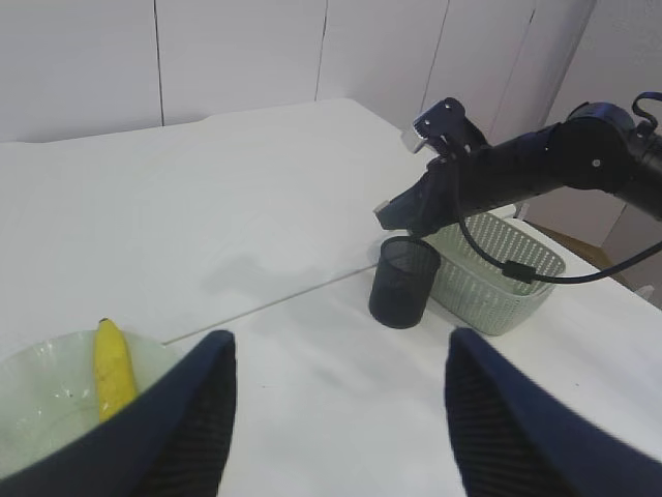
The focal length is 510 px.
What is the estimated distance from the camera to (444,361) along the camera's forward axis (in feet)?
2.225

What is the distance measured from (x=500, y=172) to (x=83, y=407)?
1.674 feet

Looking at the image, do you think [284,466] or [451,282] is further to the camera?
[451,282]

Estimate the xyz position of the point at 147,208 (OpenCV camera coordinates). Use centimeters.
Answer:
(-31.1, -3.9, 86.0)

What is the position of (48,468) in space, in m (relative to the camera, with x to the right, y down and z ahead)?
(-0.037, 0.031, 0.067)

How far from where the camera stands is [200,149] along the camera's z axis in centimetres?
104.4

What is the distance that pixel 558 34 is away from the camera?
5.659 ft

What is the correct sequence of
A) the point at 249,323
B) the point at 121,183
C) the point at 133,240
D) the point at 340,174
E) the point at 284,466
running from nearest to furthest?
the point at 284,466
the point at 249,323
the point at 133,240
the point at 121,183
the point at 340,174

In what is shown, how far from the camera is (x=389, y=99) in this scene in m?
1.471

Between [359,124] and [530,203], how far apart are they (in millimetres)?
1185

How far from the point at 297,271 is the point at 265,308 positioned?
0.092m

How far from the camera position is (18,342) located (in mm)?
616

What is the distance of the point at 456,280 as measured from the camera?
710 millimetres

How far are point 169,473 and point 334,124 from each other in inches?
46.59

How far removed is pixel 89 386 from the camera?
0.566 m

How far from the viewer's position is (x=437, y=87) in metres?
1.548

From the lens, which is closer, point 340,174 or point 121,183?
point 121,183
